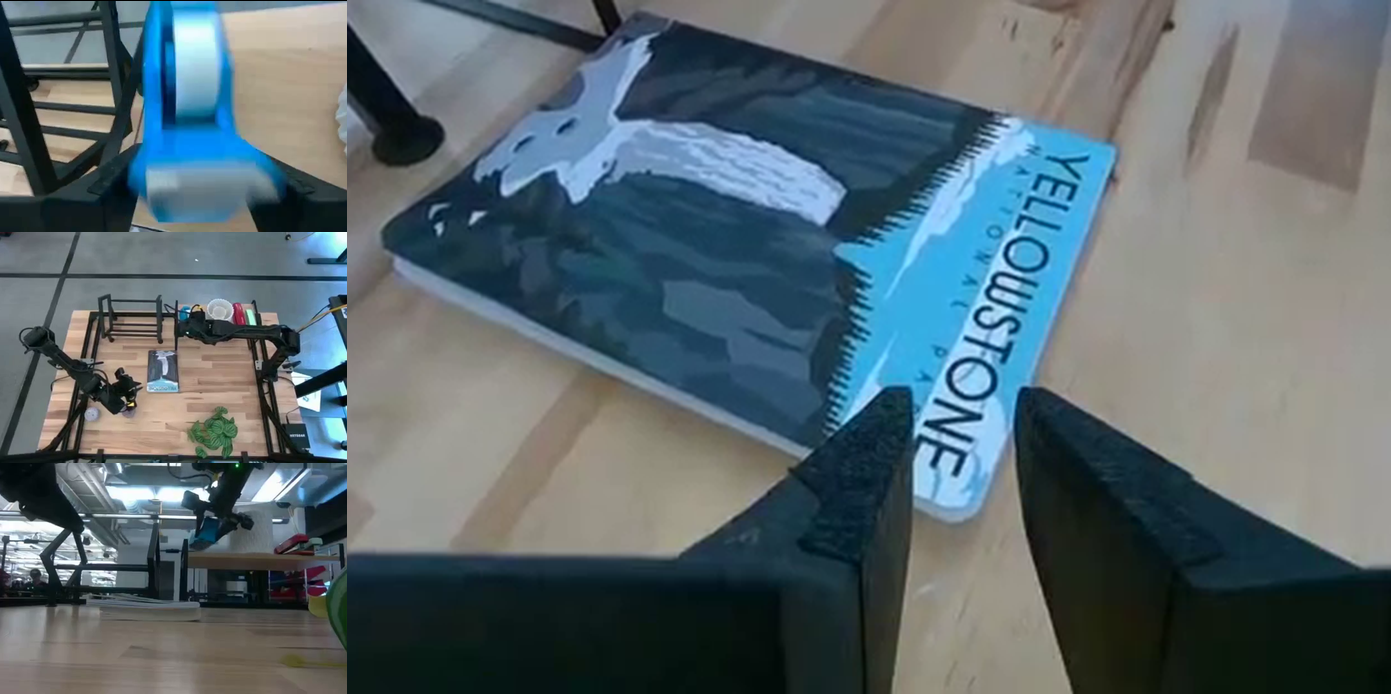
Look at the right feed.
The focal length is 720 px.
Teleop check — nudging the hand 8 in forward, would it still be short of the Yellowstone book located at (x=755, y=239)? -> No.
Side offset from my fingertips to the Yellowstone book located at (x=755, y=239) in inches? Leave out the unit. Positive means left. -> 2.1
